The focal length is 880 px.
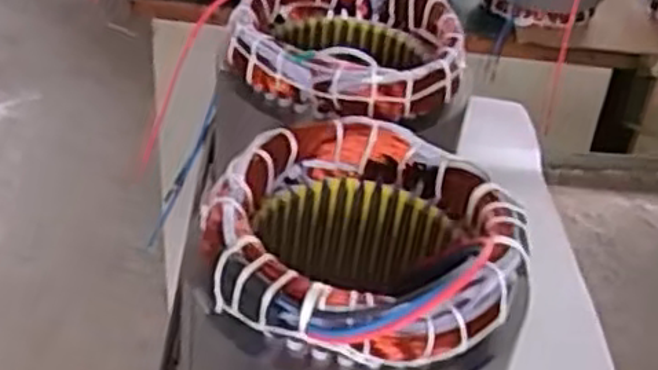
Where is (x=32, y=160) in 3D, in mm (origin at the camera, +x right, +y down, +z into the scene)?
(-693, -59, 2089)

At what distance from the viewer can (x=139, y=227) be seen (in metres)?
1.879

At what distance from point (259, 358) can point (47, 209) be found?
1.709 meters

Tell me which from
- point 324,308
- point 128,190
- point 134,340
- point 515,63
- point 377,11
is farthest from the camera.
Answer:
point 128,190

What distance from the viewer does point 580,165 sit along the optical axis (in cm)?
72.8

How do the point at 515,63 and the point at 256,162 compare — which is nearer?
the point at 256,162

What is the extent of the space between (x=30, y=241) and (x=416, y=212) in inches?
60.15

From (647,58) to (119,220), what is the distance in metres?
1.237

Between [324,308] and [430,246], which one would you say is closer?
[324,308]

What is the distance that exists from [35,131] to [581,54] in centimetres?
152.9

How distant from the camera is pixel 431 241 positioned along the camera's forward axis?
1.451ft

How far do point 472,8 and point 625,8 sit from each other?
0.204 meters

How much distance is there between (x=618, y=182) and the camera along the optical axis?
72.0cm

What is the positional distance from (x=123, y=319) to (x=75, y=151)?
2.001 feet

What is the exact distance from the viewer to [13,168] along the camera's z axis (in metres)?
2.065

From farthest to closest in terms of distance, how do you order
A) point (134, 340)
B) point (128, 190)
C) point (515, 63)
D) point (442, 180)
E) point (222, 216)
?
point (128, 190), point (134, 340), point (515, 63), point (442, 180), point (222, 216)

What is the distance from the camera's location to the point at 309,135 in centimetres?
44.0

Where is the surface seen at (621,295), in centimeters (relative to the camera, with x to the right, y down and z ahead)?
(20.5, 7.7, 61.3)

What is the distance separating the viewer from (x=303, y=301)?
0.344 metres

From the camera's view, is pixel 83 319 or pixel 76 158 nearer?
pixel 83 319

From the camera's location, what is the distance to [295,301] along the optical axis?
344 millimetres

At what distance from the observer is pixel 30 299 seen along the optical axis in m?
1.672

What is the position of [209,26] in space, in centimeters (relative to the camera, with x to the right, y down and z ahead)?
(-14.3, -19.0, 105.8)
